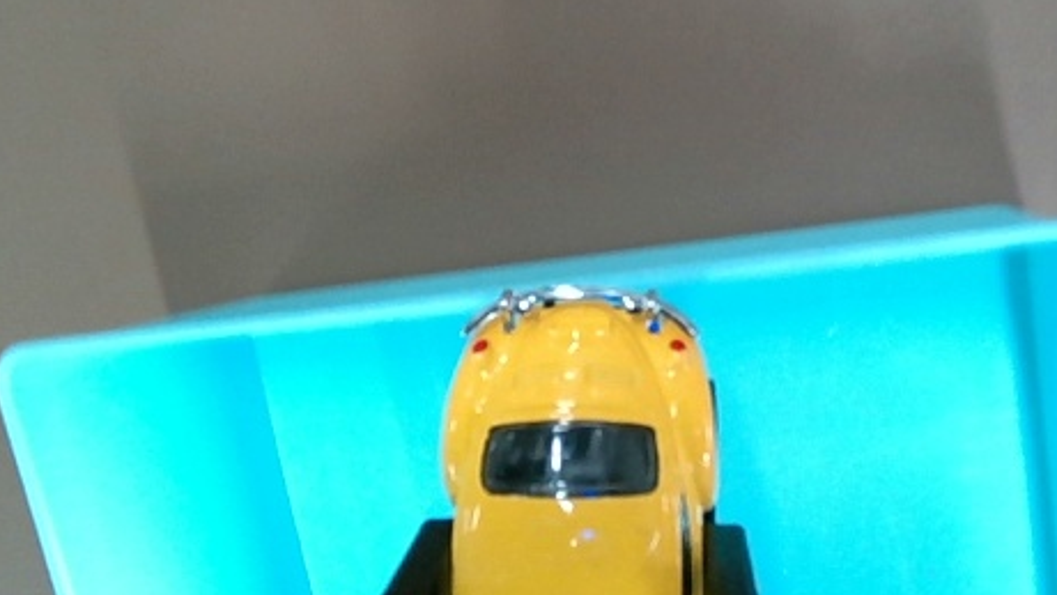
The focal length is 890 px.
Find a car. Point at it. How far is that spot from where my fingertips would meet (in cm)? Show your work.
Where the fingertips would meet: at (588, 575), depth ≈ 16.4 cm
Car: at (582, 410), depth ≈ 13.9 cm
Forward = object depth - fingertip depth = 13.9 - 16.4 = -2.5 cm
Right of the fingertips ≈ 0.1 cm
Down from the fingertips ≈ -3.5 cm
Total distance = √(forward² + right² + down²) = √((-2.5)² + 0.1² + (-3.5)²) = 4.3 cm
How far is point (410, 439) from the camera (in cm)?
35.3
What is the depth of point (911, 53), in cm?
28.0
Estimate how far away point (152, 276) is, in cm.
37.4
